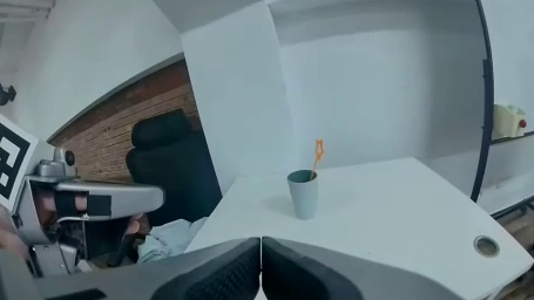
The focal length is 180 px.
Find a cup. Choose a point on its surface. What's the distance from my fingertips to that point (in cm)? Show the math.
Where the fingertips would meet: pixel (250, 236), depth ~ 10.7 cm
Cup: pixel (304, 188), depth ~ 41.5 cm
Ahead = object depth - fingertip depth = 41.5 - 10.7 = 30.8 cm
Right of the fingertips ~ 11.0 cm
Down from the fingertips ~ 3.1 cm
Distance = sqrt(ahead**2 + right**2 + down**2) = sqrt(30.8**2 + 11.0**2 + 3.1**2) = 32.9 cm
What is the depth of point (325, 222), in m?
0.427
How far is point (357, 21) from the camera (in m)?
0.648
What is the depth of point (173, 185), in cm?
88.5
